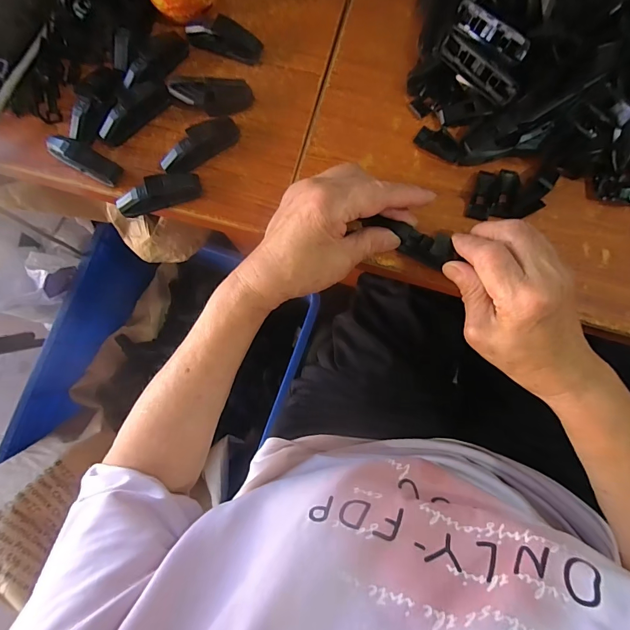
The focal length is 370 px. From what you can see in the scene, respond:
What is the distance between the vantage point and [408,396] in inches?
15.07

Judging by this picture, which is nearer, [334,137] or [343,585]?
[343,585]

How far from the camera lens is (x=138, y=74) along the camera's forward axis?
13.35 inches

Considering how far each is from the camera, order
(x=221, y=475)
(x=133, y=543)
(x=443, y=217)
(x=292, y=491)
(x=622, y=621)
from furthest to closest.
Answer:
(x=221, y=475) → (x=443, y=217) → (x=292, y=491) → (x=133, y=543) → (x=622, y=621)

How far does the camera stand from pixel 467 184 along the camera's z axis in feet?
1.068

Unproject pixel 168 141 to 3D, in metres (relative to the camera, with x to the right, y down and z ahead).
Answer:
(-0.137, -0.161, 0.345)

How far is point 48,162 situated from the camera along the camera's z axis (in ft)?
1.147

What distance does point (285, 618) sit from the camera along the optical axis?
18.5 centimetres

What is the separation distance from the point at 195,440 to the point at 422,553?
0.628ft

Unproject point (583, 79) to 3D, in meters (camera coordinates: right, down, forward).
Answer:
(0.211, -0.185, 0.291)

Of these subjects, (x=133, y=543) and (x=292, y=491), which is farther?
(x=292, y=491)

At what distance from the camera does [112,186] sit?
0.337m

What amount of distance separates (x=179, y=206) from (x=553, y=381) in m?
0.326

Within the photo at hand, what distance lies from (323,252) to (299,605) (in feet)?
0.697

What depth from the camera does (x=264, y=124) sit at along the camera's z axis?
0.340 metres

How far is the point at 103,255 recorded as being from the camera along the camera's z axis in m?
0.676

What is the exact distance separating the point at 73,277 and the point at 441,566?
72.8cm

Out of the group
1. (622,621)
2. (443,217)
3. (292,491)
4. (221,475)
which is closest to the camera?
(622,621)

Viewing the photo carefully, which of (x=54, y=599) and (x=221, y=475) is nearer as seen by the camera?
(x=54, y=599)

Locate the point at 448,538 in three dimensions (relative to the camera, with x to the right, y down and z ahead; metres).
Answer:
(0.086, 0.143, 0.238)

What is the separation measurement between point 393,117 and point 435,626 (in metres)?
0.369

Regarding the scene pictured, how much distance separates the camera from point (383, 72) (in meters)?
0.342

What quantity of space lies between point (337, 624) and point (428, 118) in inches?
14.77
